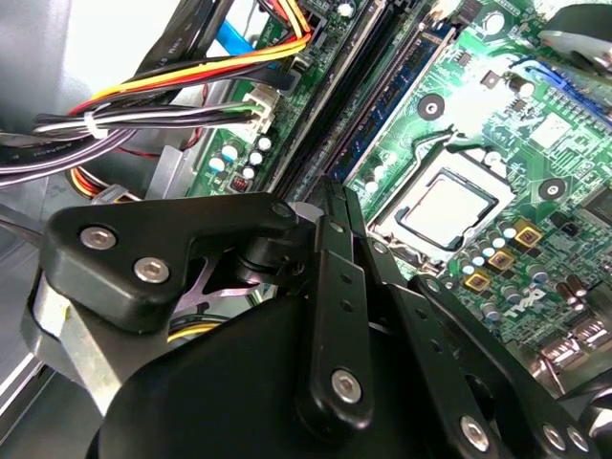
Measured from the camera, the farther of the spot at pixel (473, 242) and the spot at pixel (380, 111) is the spot at pixel (473, 242).
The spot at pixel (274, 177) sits 17.7 cm from the camera.
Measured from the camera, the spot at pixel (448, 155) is 17.6 cm away.
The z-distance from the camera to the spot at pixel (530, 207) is 19.1 cm.
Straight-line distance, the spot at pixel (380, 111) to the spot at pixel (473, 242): 8.7 cm.
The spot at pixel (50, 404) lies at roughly 20.7 cm from the camera.
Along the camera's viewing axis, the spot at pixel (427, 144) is 17.7 cm out.
